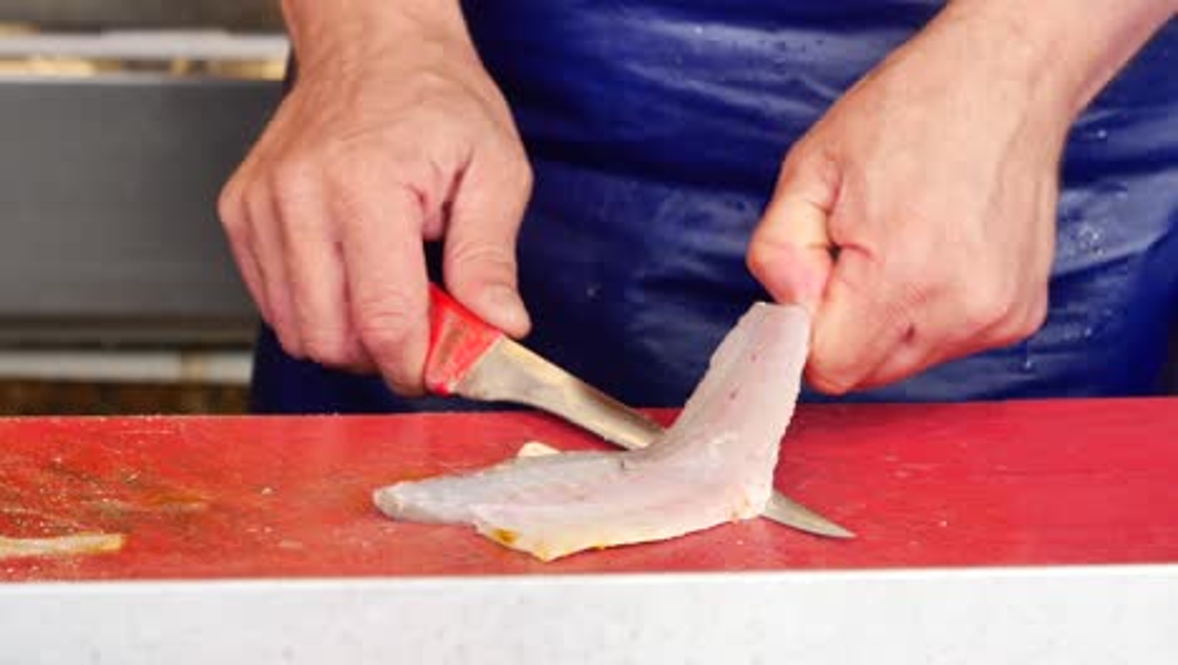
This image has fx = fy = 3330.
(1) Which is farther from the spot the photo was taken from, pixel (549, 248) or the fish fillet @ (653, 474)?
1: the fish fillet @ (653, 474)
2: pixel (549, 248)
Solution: 2
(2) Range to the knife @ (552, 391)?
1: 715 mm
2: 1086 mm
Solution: 2
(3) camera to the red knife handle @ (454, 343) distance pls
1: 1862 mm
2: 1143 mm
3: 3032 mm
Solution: 2
